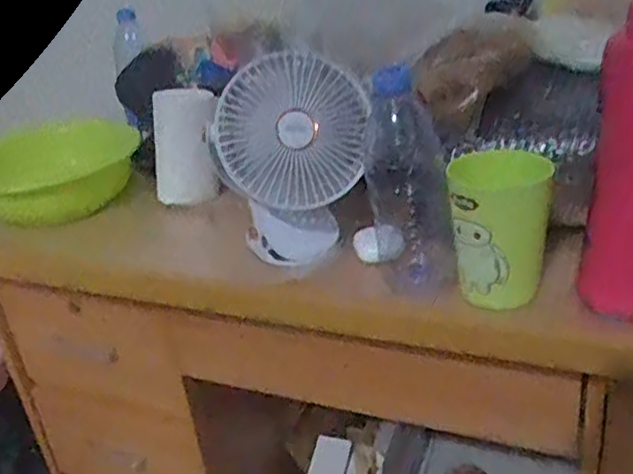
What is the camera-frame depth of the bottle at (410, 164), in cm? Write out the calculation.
Edges: (392, 65), (419, 293)
Physical span across the line of sight ~ 19.9 cm
Span in pixels = sqrt((419 - 392)**2 + (293 - 65)**2) = 230 px
Focal length ~ 680 px
Distance from the camera = focal length * physical span / span in pixels = 680 * 19.9 / 230 = 58.8 cm
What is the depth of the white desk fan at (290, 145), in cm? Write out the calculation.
Edges: (290, 49), (290, 266)
Physical span across the line of sight ~ 20.8 cm
Span in pixels = 266 - 49 = 217 px
Distance from the camera = focal length * physical span / span in pixels = 680 * 20.8 / 217 = 65.2 cm
